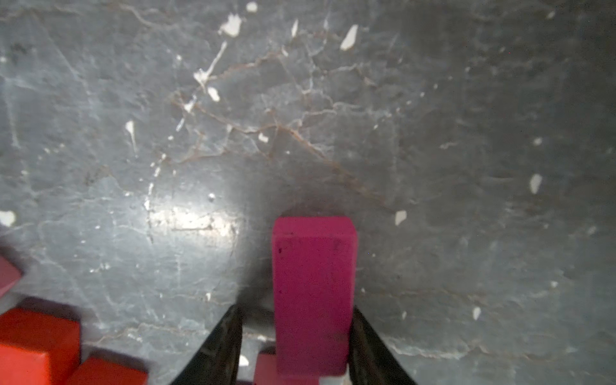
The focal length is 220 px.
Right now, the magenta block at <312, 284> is 0.029 metres from the gripper tips.
